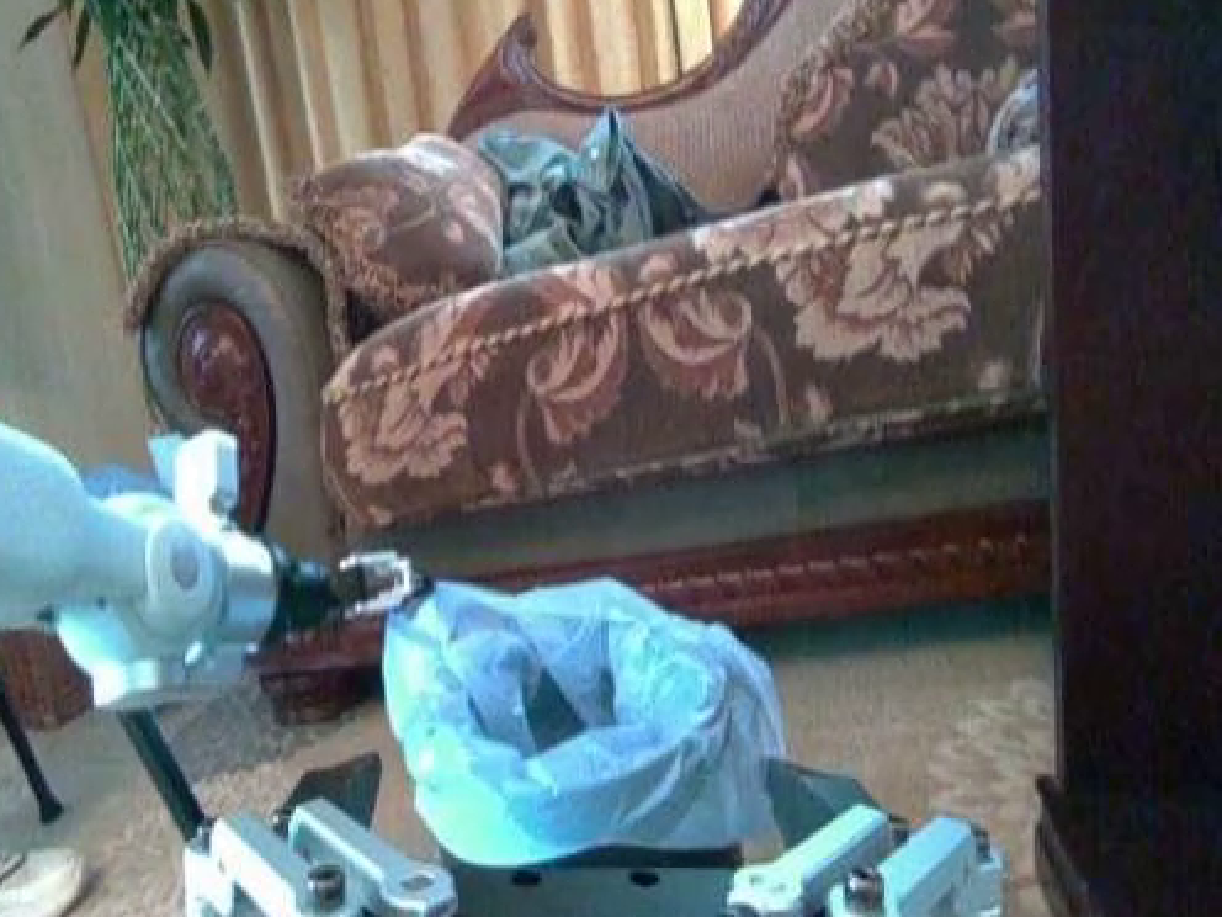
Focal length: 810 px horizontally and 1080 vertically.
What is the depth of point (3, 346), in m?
2.479
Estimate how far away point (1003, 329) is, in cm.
86.4
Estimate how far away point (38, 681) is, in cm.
156.4
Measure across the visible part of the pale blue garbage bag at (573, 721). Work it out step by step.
Actual size: about 27.1 cm
Opposite edges: (394, 727), (780, 715)
Apparent size = sqrt((780 - 394)^2 + (727 - 715)^2) = 386 px
